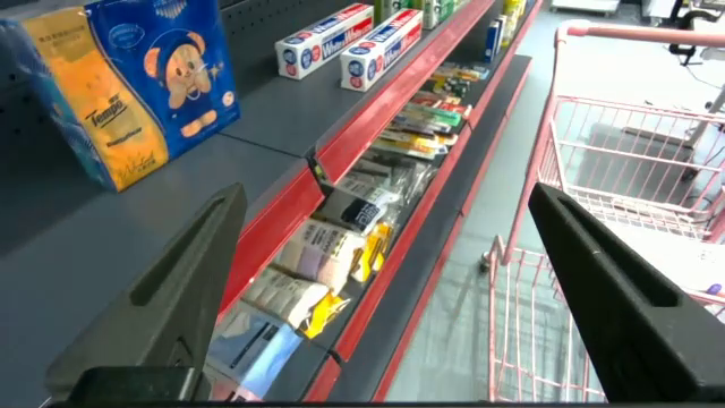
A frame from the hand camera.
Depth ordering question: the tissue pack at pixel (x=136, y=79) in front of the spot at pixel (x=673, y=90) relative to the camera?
yes
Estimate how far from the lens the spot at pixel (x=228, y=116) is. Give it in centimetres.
The spot at pixel (x=228, y=116) has a depth from the camera of 41.6 centimetres.
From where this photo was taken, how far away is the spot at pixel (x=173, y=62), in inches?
Relative to the camera, the spot at pixel (x=173, y=62) sits at a depth of 13.2 inches.
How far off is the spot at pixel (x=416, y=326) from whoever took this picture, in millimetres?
From where the picture was taken, the spot at pixel (x=416, y=326) is about 1203 millimetres away.
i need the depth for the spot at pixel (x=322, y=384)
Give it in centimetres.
The spot at pixel (x=322, y=384) is at a depth of 63.9 centimetres.
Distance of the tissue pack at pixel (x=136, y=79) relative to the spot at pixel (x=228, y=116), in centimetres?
The real-world distance between the spot at pixel (x=228, y=116) and the tissue pack at pixel (x=136, y=79) is approximately 11.0 centimetres.
